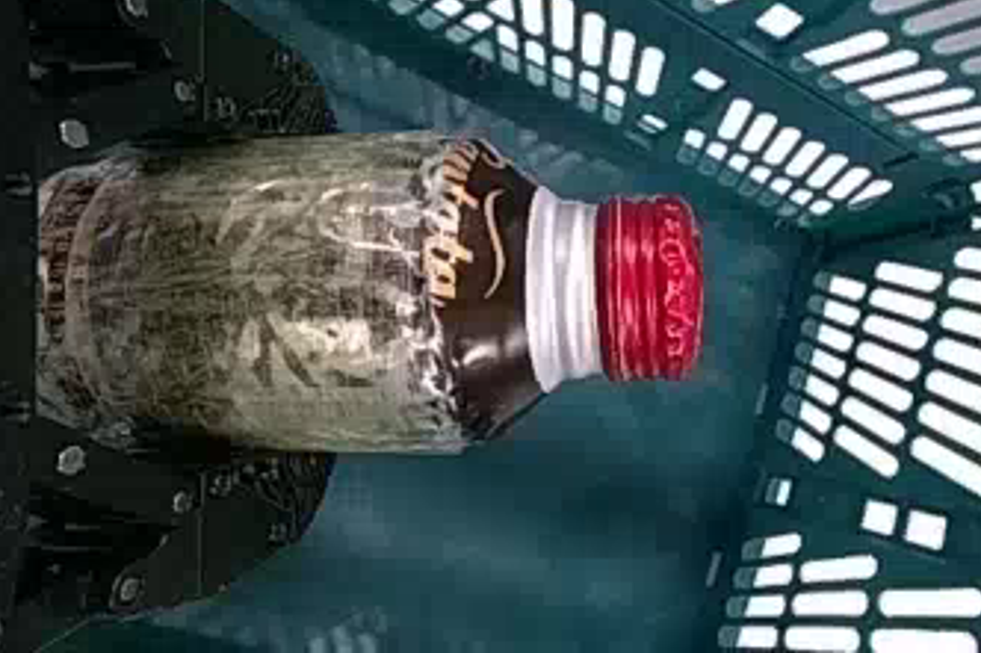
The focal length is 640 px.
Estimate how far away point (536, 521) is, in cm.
29.5
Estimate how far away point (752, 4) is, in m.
0.216
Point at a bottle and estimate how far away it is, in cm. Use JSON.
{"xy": [335, 293], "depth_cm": 12.3}
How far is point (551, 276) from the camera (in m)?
0.129
